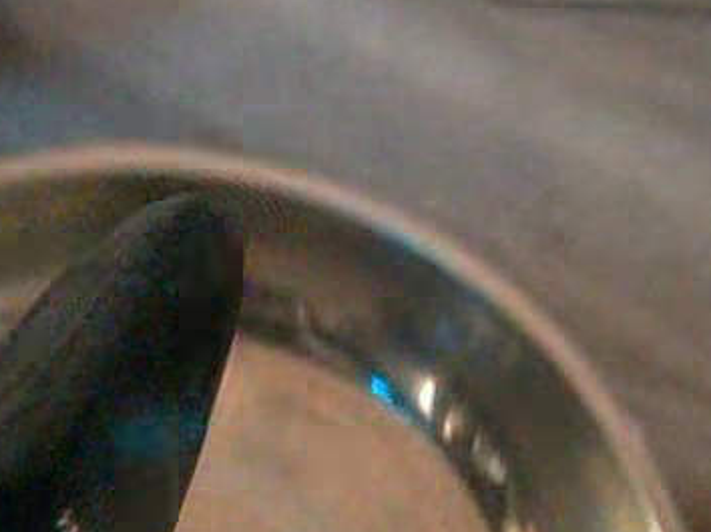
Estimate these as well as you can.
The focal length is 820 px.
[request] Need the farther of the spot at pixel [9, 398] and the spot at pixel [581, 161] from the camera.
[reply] spot at pixel [581, 161]
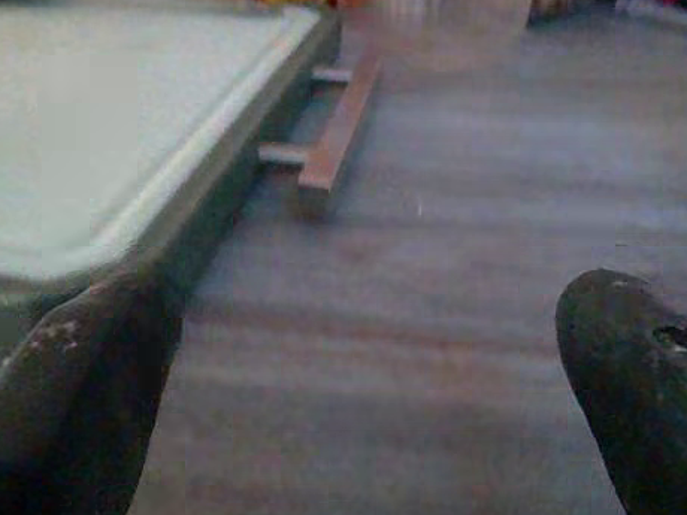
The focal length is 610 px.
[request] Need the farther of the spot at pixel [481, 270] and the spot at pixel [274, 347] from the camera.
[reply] spot at pixel [481, 270]
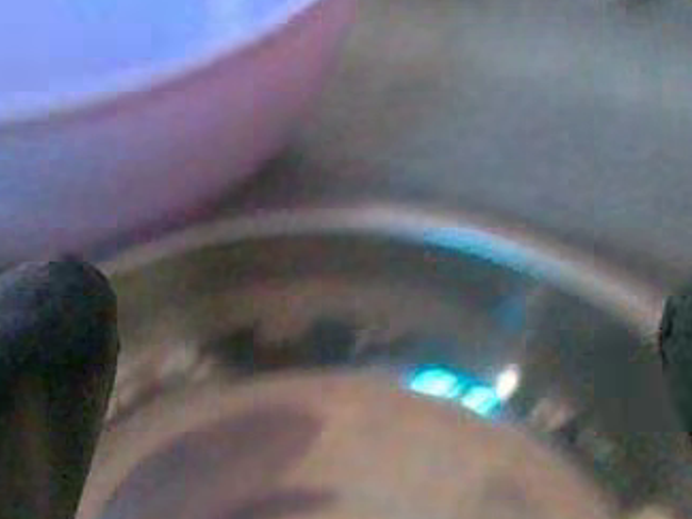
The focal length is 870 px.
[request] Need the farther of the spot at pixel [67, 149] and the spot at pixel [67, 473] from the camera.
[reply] spot at pixel [67, 149]
